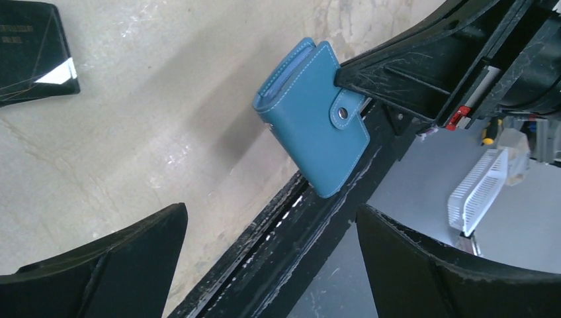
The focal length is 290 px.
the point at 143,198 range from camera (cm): 24.4
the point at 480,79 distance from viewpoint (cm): 18.2
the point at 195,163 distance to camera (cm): 26.8
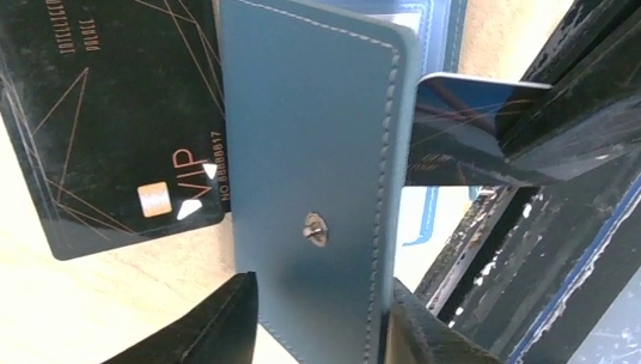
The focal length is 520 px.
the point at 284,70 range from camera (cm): 12.0
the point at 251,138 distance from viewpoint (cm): 14.3
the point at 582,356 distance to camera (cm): 30.8
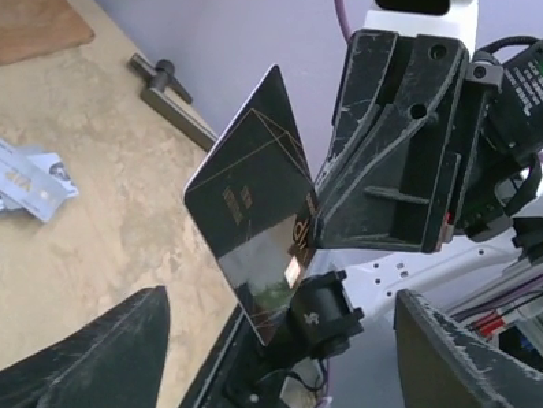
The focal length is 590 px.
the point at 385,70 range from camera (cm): 27.2
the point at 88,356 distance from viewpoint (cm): 9.7
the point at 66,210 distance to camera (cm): 64.4
